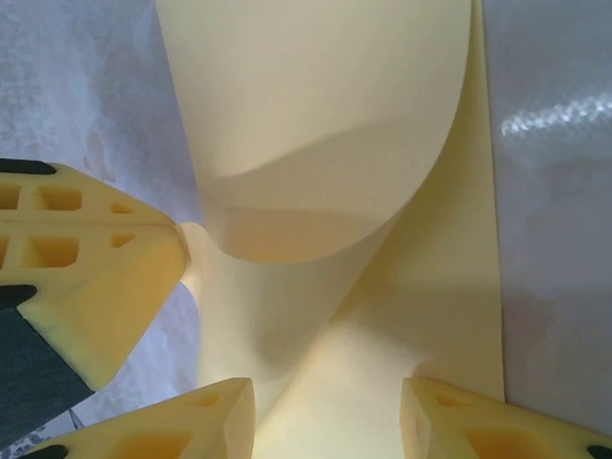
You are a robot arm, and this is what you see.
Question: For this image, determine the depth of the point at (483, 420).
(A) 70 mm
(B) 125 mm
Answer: A

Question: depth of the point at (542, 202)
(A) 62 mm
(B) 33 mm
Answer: A

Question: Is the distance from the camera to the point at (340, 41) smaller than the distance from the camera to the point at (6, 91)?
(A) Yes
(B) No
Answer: A

